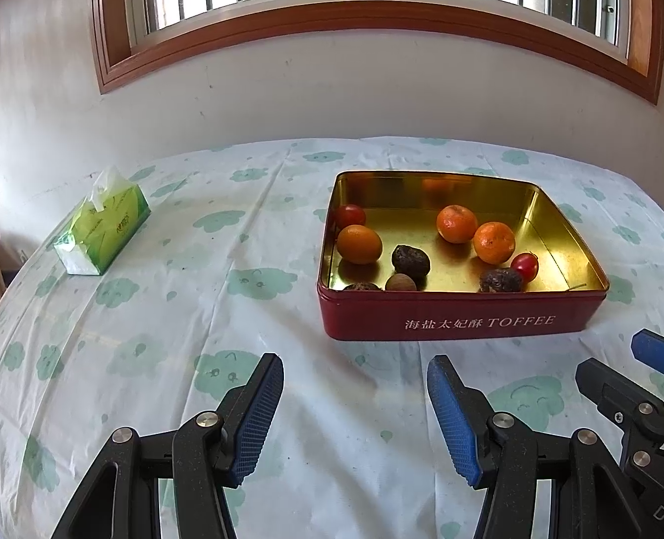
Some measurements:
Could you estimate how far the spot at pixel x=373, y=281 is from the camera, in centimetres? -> 26.2 cm
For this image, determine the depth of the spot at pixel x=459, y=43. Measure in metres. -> 0.464 m
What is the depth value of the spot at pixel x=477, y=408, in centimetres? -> 7.5 cm
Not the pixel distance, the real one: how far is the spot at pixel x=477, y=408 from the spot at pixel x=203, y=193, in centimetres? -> 44.7 cm
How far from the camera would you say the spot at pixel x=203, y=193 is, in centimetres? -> 42.1 cm
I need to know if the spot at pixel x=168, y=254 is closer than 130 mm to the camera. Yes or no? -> no
